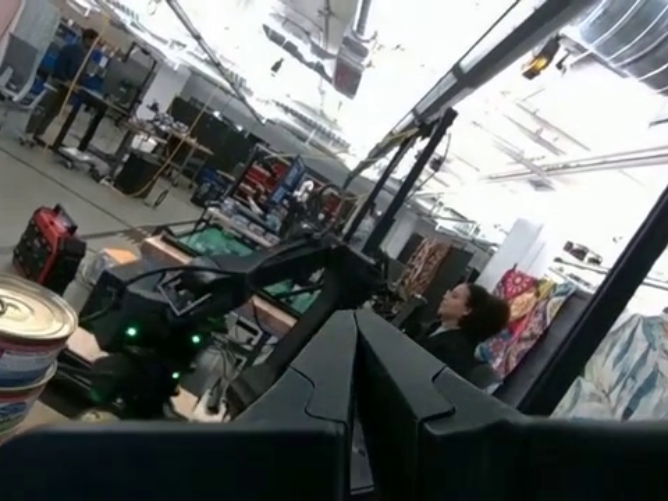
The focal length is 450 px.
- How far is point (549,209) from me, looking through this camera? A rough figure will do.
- 4.4 m
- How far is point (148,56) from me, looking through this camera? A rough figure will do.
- 4.6 m
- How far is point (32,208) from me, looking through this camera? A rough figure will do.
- 3.4 m
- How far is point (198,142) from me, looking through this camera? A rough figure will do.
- 4.9 m
